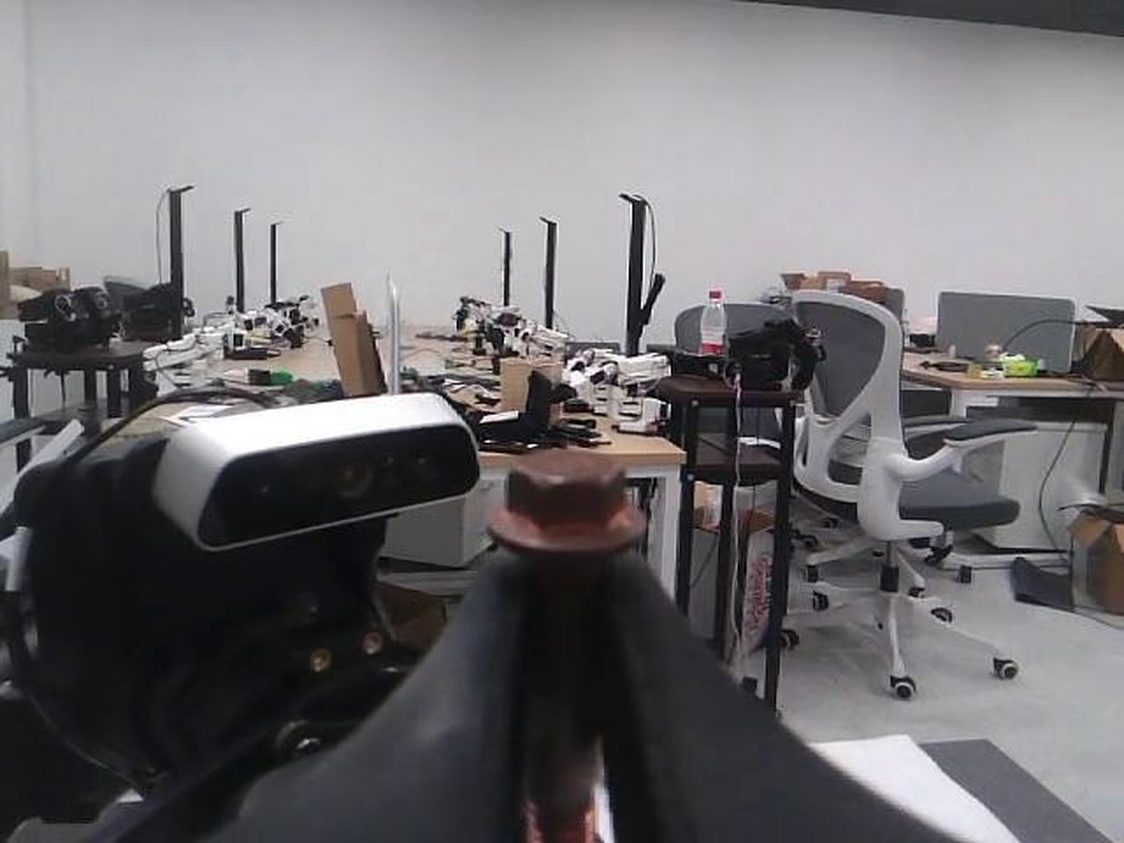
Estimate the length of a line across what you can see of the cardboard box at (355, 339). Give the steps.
Real size ≈ 10.6 cm
Opposite edges: (332, 345), (373, 336)
Size in pixels = √((373 - 332)² + (345 - 336)²) = 42 px
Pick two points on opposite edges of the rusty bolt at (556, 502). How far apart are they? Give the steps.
Real size ≈ 1.5 cm
Opposite edges: (506, 502), (627, 502)
Size in pixels = 627 - 506 = 121 px
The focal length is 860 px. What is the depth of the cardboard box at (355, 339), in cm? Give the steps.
Distance = focal length · real size / size in pixels = 860 · 10.6 / 42 = 217.0 cm
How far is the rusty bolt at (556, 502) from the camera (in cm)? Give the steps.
Distance = focal length · real size / size in pixels = 860 · 1.5 / 121 = 10.7 cm
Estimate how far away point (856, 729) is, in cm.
219.4
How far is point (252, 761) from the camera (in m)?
0.179
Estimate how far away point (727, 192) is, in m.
4.266
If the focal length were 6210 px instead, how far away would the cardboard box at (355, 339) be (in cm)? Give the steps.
Distance = focal length · real size / size in pixels = 6210 · 10.6 / 42 = 1567.3 cm
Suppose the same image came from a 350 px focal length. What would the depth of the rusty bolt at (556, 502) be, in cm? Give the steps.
Distance = focal length · real size / size in pixels = 350 · 1.5 / 121 = 4.3 cm
